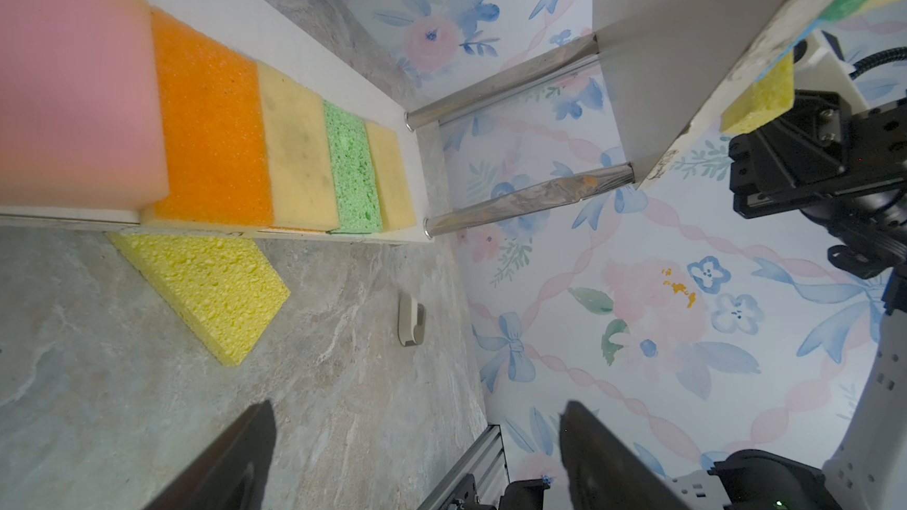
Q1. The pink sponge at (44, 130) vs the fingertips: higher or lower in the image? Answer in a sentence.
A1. The pink sponge at (44, 130) is higher in the image.

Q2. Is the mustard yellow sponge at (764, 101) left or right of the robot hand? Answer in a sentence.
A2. In the photo, the mustard yellow sponge at (764, 101) is found to the right of the gripper.

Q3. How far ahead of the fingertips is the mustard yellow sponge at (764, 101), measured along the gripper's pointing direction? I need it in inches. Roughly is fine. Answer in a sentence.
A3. The approach depth from the fingertips to the mustard yellow sponge at (764, 101) is about 6 in.

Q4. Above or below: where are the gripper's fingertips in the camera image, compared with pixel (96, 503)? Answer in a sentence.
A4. The gripper's fingertips appear above pixel (96, 503) in the camera image.

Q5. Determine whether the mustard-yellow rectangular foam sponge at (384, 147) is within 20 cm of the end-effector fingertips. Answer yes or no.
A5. No

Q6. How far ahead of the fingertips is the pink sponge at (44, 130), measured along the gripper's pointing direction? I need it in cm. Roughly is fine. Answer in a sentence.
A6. For the fingertips to be even with the pink sponge at (44, 130), the arm must advance 7 cm.

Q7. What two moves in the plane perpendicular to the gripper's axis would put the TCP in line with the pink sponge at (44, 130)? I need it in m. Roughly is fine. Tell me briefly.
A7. Move 0.14 m left and 0.06 m up.

